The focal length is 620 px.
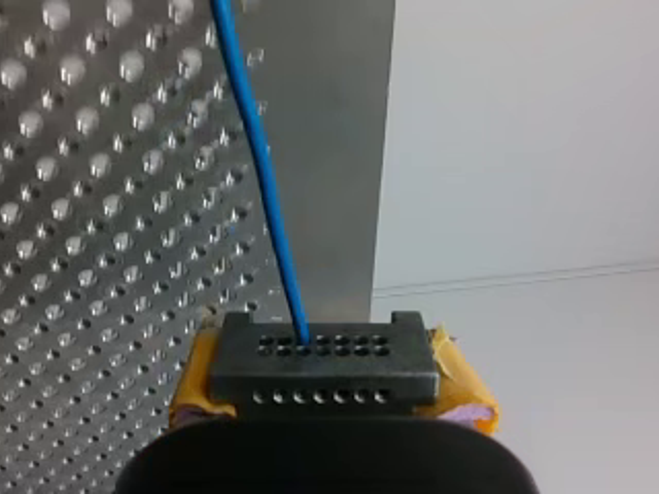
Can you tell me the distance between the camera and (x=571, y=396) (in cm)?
107.7

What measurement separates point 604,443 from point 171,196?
3.172 ft

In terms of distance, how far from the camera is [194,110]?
0.231 m

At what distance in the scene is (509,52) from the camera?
3.213 ft

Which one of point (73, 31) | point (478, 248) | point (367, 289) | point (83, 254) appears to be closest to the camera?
point (73, 31)

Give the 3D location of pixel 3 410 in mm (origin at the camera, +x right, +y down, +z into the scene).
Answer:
(-177, 89, 332)

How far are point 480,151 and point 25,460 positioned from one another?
0.902 m

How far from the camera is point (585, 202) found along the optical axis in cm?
120.8

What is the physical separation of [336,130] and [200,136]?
0.174 feet

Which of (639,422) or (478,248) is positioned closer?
(639,422)

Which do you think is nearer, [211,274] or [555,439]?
[211,274]

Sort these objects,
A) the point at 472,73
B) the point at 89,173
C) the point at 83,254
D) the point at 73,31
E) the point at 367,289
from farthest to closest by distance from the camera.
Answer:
the point at 472,73
the point at 367,289
the point at 83,254
the point at 89,173
the point at 73,31

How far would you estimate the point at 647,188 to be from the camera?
3.961 feet

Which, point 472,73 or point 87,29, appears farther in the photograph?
point 472,73

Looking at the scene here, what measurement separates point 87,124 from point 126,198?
3.5 centimetres

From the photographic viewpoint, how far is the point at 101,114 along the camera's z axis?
0.744 feet

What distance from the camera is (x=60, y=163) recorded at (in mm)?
237

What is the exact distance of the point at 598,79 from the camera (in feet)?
3.402

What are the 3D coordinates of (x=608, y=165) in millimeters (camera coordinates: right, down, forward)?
(510, -148, 1160)

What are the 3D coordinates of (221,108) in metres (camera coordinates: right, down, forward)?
(-0.040, -0.052, 0.232)

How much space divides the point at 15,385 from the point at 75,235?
0.368ft

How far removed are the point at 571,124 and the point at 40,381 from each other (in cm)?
99.3

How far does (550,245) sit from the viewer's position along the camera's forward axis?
1269mm
